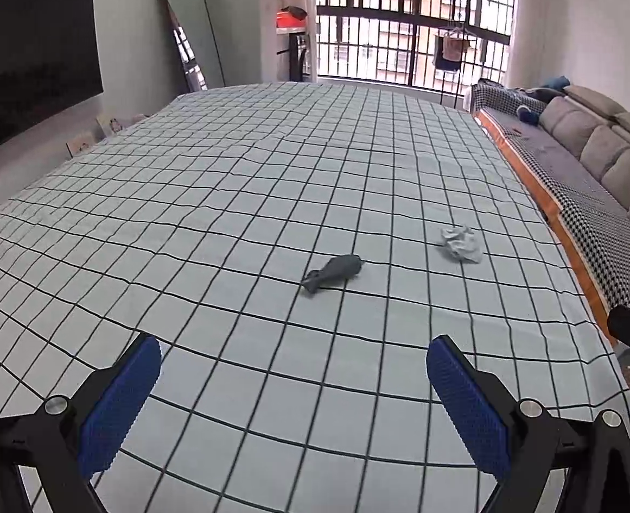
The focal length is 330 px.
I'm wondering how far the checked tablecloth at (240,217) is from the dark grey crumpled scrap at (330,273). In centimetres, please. ~14.6 cm
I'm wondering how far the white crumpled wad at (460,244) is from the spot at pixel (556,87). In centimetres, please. ~311.4 cm
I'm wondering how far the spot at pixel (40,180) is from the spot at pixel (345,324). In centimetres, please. ~61.0 cm
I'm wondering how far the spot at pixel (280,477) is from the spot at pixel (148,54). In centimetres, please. ~214.3 cm
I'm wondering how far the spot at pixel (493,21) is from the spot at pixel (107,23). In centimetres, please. ~387.0 cm
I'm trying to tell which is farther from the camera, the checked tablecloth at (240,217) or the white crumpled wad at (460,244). the checked tablecloth
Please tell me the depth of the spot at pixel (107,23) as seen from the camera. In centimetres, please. ~112.5 cm
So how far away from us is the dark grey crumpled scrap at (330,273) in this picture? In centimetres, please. ~28.7 cm
